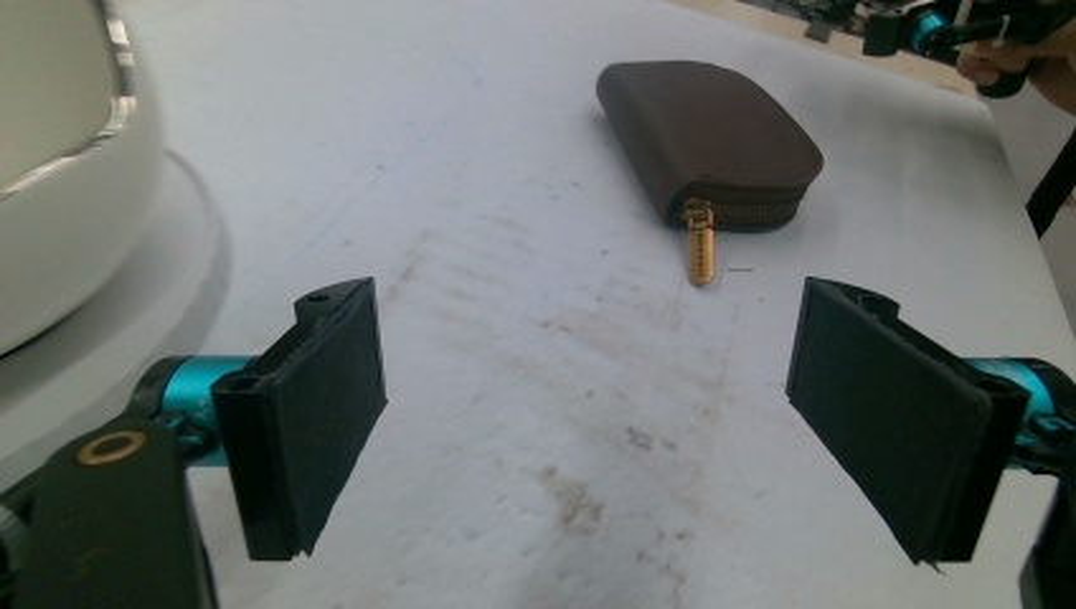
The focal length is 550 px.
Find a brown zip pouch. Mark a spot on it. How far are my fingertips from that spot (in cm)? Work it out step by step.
Where the fingertips would meet: pixel (585, 341), depth ≈ 11.4 cm
Brown zip pouch: pixel (711, 143), depth ≈ 24.5 cm
Forward = object depth − fingertip depth = 24.5 − 11.4 = 13.1 cm
Right of the fingertips ≈ 6.8 cm
Down from the fingertips ≈ -7.9 cm
Total distance = √(forward² + right² + down²) = √(13.1² + 6.8² + (-7.9)²) = 16.7 cm
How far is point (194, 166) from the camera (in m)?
0.23
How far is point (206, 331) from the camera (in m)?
0.17
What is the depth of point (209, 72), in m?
0.27
